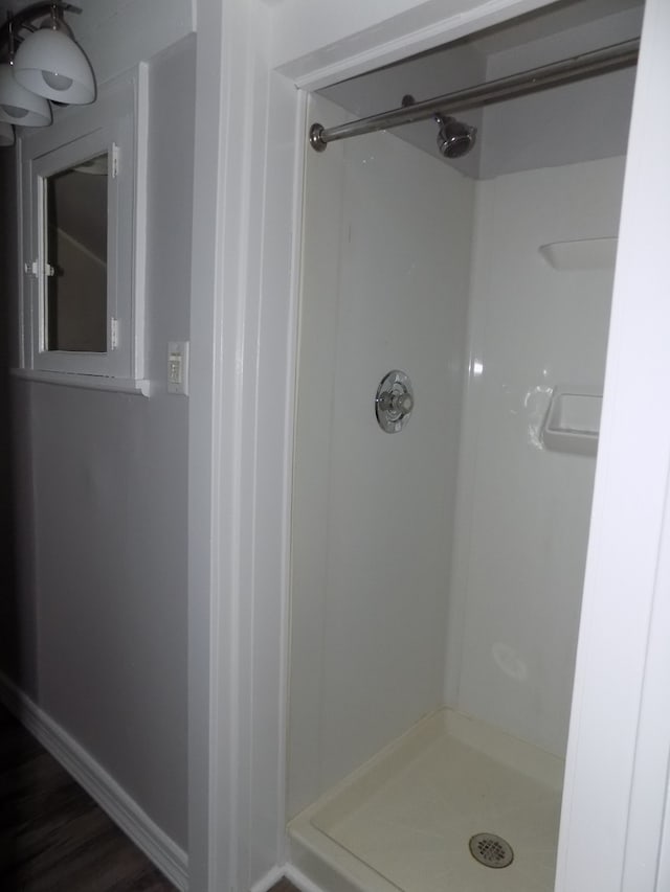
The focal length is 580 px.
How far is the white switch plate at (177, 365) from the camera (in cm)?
125.5
